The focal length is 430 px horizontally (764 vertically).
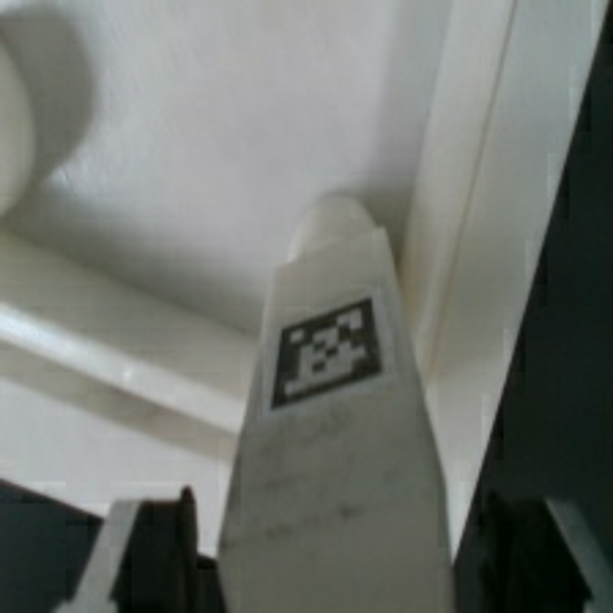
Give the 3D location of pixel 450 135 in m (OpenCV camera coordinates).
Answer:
(0.037, -0.025, 0.116)

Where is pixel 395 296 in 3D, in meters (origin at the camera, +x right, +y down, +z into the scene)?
(0.018, -0.001, 0.091)

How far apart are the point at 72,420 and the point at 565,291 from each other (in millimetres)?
159

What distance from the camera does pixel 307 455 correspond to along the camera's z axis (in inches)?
2.58

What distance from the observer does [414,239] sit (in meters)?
0.13

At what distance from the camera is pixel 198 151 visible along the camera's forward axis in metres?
0.14

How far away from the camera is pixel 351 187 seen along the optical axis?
0.455 ft

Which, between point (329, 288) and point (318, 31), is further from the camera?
point (318, 31)

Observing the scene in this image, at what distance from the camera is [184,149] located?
137 millimetres

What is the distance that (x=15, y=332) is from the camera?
0.12 metres

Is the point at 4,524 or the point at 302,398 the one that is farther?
the point at 4,524

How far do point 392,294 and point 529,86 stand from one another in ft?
0.16

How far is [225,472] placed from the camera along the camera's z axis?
0.435ft

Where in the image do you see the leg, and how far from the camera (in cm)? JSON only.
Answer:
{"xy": [337, 357], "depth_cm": 8.0}

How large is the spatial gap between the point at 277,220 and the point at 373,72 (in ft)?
0.13

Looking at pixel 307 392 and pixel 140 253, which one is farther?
pixel 140 253

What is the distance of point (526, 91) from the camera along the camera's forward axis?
0.10 metres

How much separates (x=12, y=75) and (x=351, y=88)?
0.332 feet
